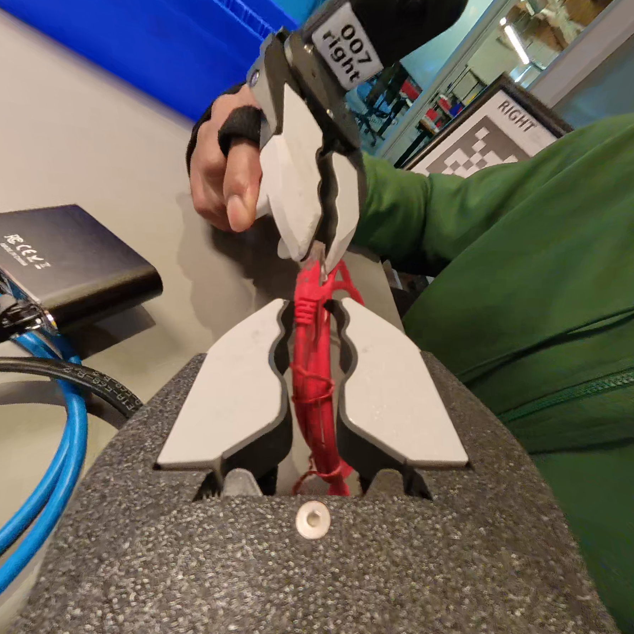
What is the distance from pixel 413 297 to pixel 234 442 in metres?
0.55

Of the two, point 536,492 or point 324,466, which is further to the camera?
point 324,466

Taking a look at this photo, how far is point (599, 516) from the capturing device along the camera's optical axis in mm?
194

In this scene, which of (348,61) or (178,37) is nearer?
(348,61)

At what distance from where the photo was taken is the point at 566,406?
21.3 centimetres

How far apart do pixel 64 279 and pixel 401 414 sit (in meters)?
0.15

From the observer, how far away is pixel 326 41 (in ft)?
0.59

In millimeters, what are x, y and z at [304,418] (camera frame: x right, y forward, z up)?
(-5, 122, -44)

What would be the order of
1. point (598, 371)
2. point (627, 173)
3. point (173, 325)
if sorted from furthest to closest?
point (627, 173) → point (598, 371) → point (173, 325)

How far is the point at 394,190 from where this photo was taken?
347mm

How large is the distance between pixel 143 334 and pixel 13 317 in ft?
0.19

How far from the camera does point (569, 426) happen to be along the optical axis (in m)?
0.21

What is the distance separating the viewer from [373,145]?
13.273ft

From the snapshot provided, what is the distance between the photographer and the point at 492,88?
0.63 m

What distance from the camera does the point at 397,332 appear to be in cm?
10.4

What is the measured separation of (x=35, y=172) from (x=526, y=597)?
283mm

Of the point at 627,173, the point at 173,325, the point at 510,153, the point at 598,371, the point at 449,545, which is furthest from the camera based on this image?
the point at 510,153

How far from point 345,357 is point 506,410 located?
217 millimetres

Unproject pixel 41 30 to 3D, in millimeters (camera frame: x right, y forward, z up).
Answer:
(-238, 254, 246)

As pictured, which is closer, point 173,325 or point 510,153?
point 173,325

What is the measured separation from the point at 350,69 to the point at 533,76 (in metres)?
5.56

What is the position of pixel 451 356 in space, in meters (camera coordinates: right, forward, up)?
(0.142, 0.303, -0.043)

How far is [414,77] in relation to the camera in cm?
313.1
